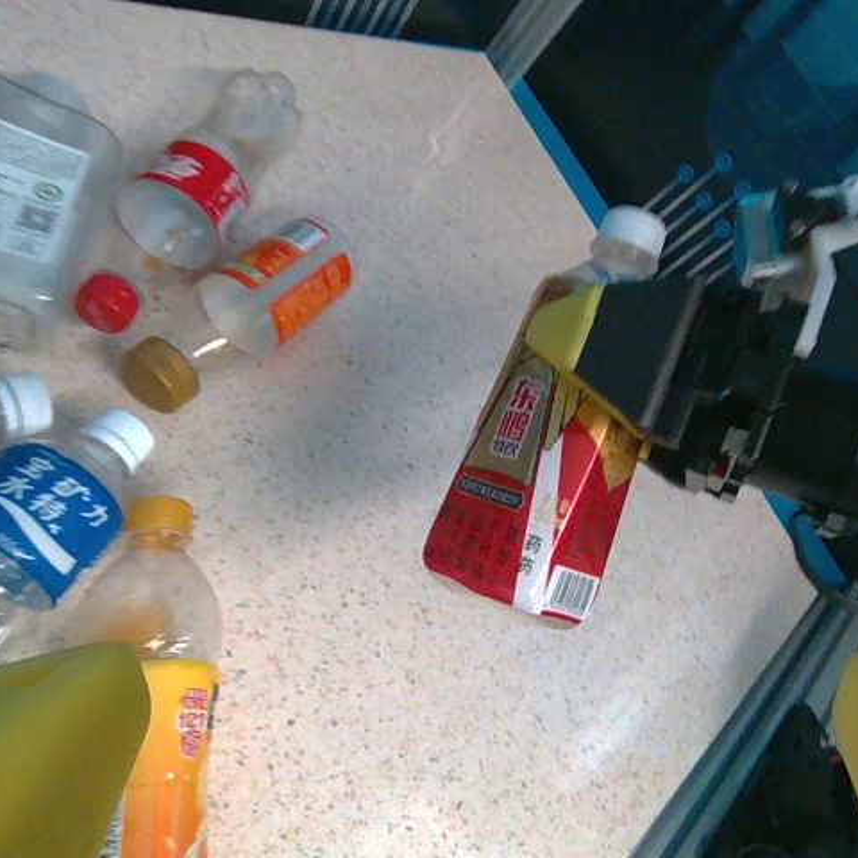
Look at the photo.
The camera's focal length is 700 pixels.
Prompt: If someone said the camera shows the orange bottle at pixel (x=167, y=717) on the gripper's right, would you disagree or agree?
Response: Disagree

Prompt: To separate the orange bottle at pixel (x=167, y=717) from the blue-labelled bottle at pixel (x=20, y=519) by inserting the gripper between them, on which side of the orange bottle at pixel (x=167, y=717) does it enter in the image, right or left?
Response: Left

